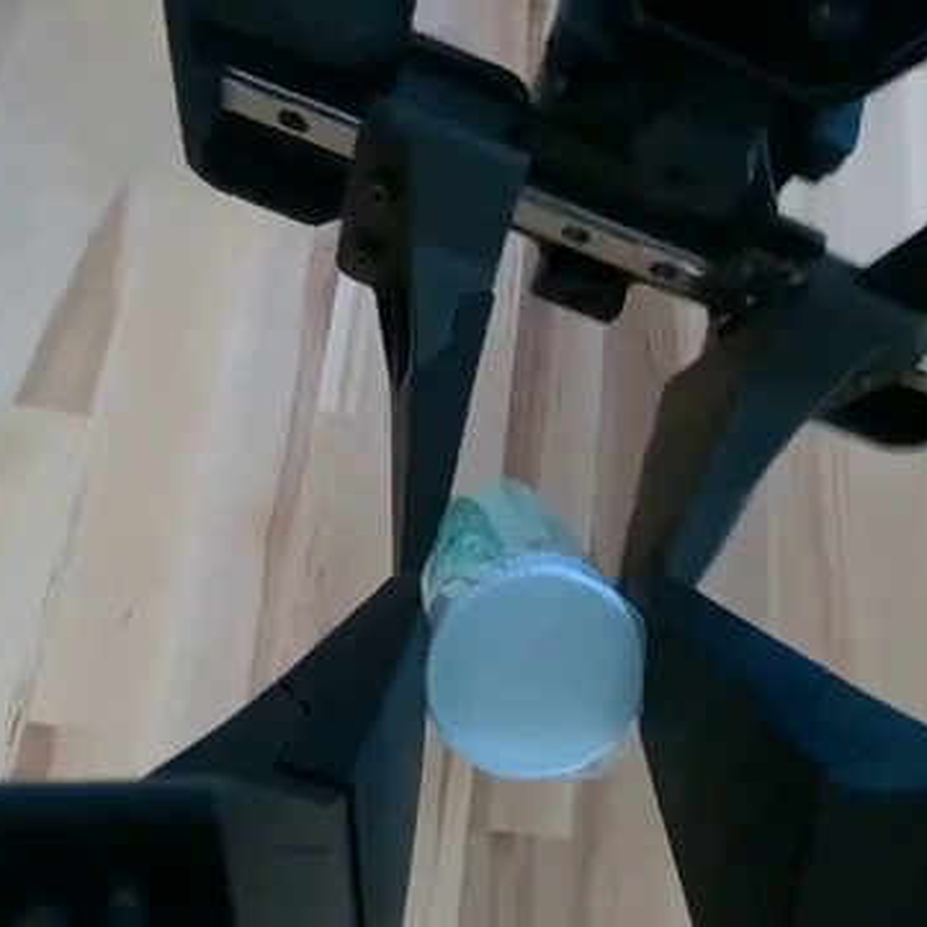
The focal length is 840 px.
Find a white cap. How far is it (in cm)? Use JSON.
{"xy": [536, 639], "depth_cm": 9.5}
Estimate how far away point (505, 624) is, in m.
0.09
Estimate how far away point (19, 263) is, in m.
0.37
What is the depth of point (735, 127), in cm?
15.4
